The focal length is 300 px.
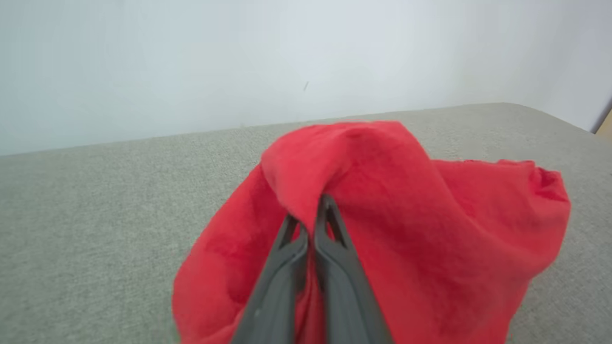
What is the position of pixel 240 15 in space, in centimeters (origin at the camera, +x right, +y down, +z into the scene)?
(-9.7, -23.2, 44.9)

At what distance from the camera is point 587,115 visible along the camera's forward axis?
3.222 feet

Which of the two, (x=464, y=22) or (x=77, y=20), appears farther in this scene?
(x=464, y=22)

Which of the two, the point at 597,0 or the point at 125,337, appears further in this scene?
the point at 597,0

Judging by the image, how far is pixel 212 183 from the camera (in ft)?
0.812

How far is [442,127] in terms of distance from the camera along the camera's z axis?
1.445 ft

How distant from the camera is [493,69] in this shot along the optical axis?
27.71 inches

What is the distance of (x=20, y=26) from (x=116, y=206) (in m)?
0.321

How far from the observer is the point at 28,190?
8.52 inches

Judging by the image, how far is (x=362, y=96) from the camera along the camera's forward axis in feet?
1.950

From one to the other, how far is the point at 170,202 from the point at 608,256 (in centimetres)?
34.9

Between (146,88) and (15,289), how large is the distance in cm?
35.2

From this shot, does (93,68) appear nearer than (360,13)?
Yes

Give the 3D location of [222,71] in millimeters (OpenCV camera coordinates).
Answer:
(-131, -156, 470)

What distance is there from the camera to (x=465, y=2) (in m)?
0.593

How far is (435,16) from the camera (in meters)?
0.580

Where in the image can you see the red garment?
[405,238]

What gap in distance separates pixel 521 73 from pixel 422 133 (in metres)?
0.551
